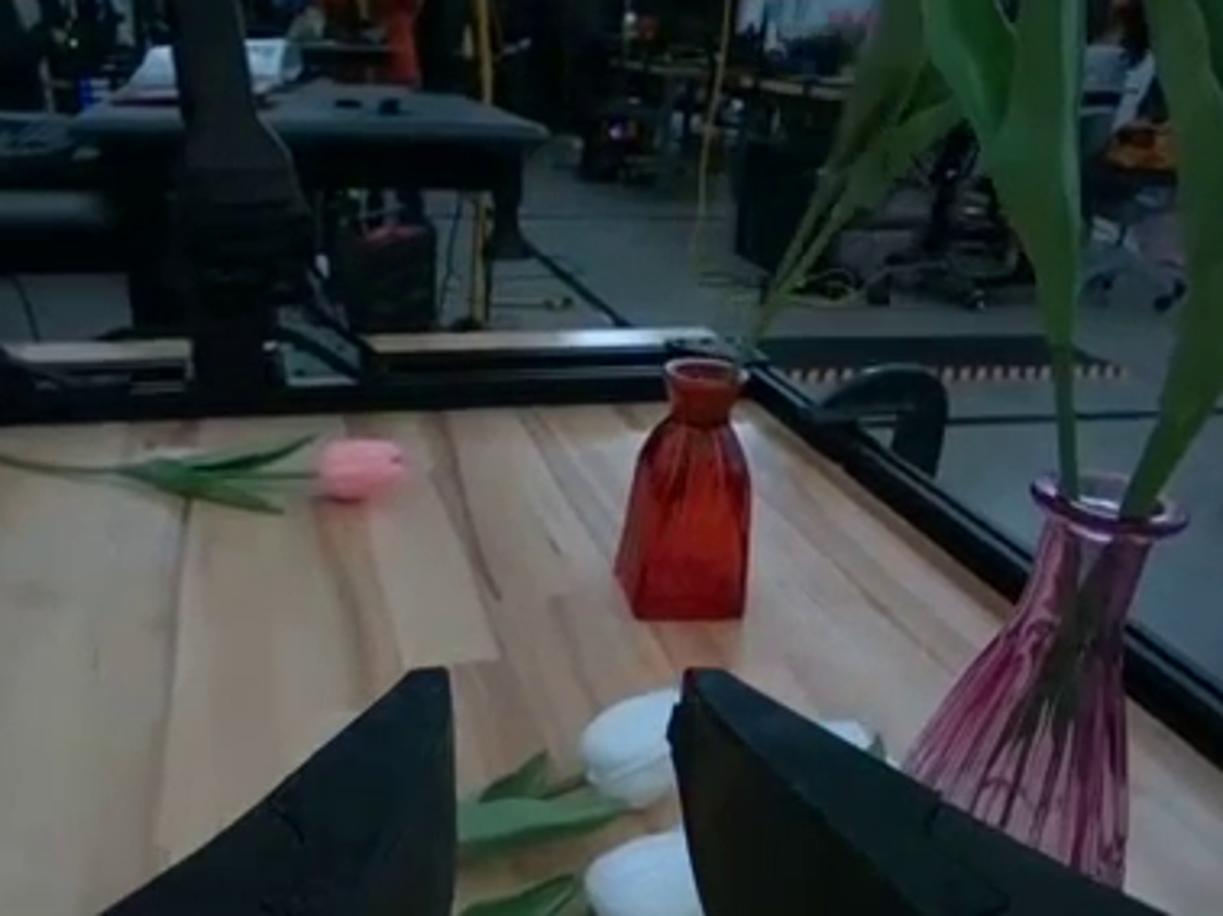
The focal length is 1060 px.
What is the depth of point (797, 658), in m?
0.454
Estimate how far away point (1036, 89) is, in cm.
22.7
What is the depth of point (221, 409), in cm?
68.3
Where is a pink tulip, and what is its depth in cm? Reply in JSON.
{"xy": [360, 464], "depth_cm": 57.8}
